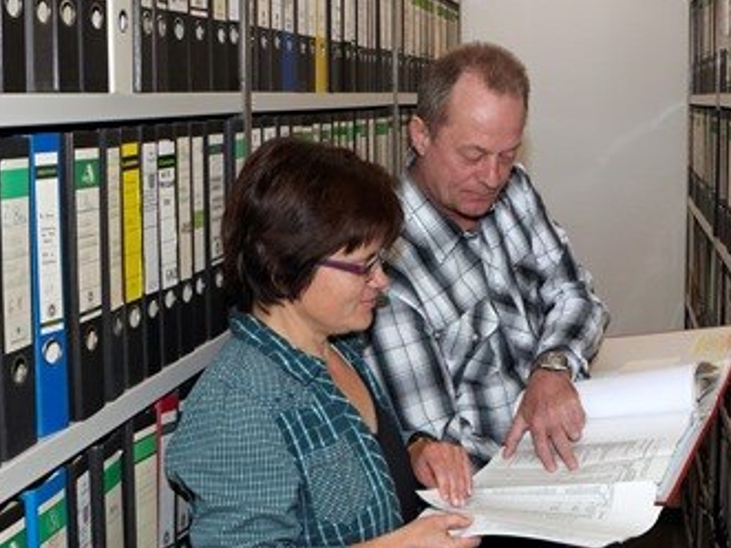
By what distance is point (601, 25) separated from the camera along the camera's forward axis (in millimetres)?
4540

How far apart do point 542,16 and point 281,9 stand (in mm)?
2507

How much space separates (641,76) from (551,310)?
8.26ft

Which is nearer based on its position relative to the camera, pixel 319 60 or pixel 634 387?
pixel 634 387

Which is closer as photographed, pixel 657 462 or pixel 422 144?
pixel 657 462

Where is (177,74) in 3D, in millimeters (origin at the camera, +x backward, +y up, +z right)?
(-1753, 279, -262)

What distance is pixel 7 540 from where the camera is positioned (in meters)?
1.30

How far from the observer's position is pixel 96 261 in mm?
1481

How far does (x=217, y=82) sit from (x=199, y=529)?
0.77 m

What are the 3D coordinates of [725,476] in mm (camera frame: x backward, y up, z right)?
(-2958, -481, 857)

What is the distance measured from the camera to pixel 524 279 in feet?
7.44

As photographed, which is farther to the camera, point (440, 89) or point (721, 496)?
point (721, 496)

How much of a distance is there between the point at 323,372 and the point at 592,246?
10.5 ft

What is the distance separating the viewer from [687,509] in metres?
4.04

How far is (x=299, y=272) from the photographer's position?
1.49 metres

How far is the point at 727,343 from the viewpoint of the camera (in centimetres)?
200

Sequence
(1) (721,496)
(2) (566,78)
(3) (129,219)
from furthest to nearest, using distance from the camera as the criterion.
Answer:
(2) (566,78) → (1) (721,496) → (3) (129,219)

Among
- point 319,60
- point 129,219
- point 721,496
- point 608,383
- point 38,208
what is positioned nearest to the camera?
point 38,208

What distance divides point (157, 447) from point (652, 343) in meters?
1.01

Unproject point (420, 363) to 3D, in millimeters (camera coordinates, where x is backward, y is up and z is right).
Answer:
(-1952, -139, 86)

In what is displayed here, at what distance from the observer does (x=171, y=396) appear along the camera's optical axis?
1.77m

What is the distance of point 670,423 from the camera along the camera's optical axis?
166 cm

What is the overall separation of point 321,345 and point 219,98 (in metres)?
0.49
